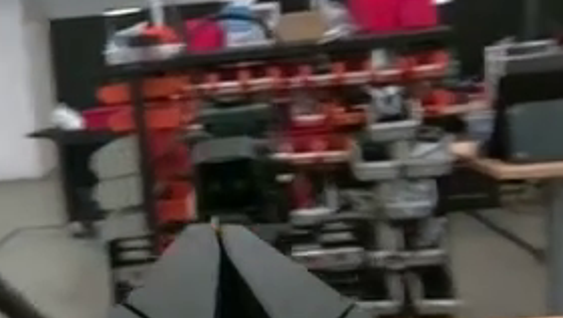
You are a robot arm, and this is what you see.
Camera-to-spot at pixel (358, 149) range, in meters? 2.23 m
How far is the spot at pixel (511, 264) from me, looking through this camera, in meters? 3.44 m
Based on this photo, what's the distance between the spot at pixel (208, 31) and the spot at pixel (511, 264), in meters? 2.03 m
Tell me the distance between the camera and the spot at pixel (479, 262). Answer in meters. 3.49 m
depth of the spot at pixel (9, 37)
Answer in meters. 4.94 m
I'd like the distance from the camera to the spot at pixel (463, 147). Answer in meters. 2.42 m
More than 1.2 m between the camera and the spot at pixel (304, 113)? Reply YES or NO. YES
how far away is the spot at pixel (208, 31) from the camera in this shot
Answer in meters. 2.28 m
